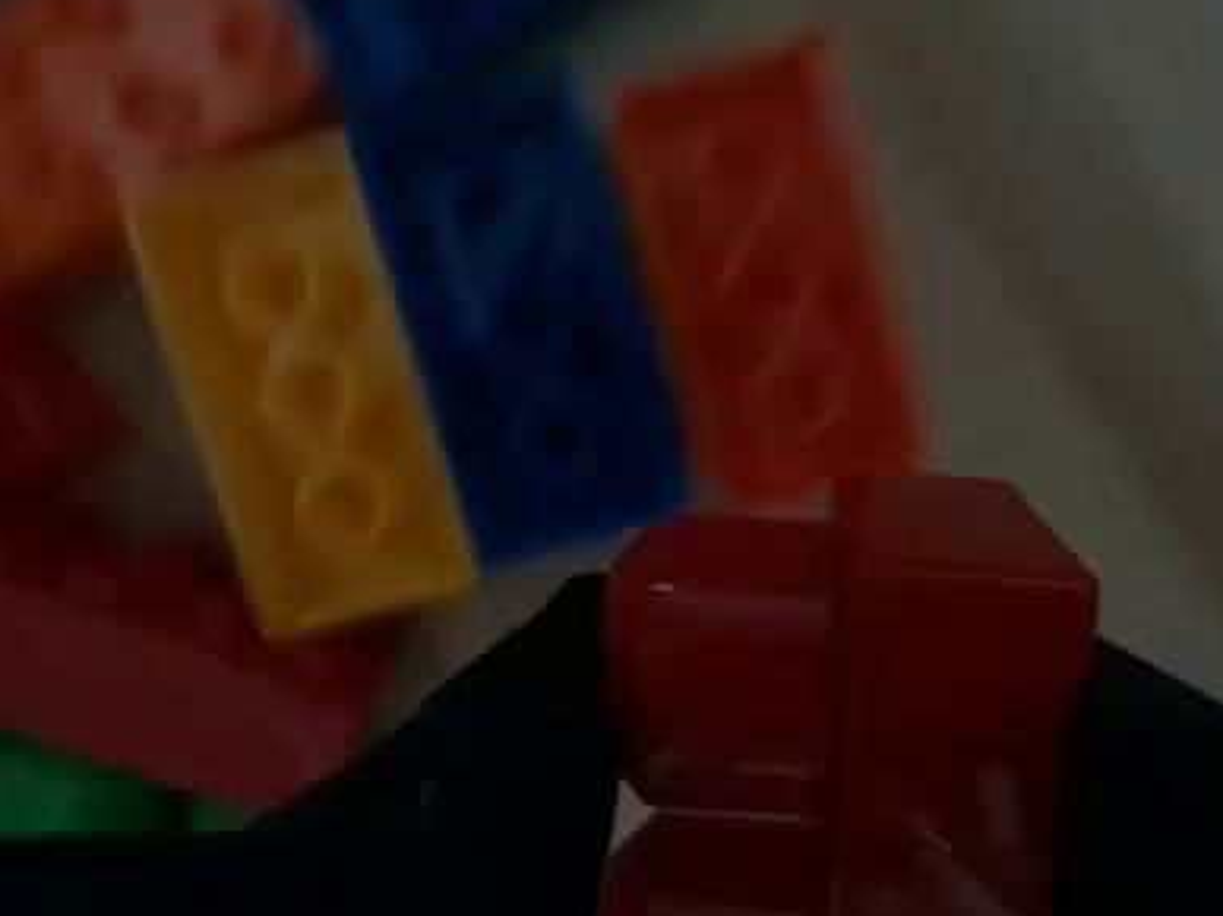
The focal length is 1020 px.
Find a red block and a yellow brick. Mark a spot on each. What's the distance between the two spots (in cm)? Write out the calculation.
Red block: at (756, 235), depth ≈ 14.5 cm
Yellow brick: at (267, 282), depth ≈ 13.9 cm
Offset across the image ≈ 6.8 cm
Depth offset = 14.5 - 13.9 = 0.6 cm
Distance = √(offset across the image² + depth offset²) = √(6.8² + 0.6²) = 6.8 cm
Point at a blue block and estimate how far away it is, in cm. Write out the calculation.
Pixel: (485, 175)
Edge pixels: (461, 95), (591, 538)
Size in the image = √((591 - 461)² + (538 - 95)²) = 462 px
Physical size ≈ 6.4 cm
Depth = focal length · physical size / size in the image = 1020 · 6.4 / 462 = 14.1 cm
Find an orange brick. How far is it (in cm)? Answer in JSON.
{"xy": [134, 61], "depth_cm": 13.7}
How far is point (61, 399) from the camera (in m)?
0.155
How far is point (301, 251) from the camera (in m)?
0.140
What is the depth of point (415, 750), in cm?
6.8
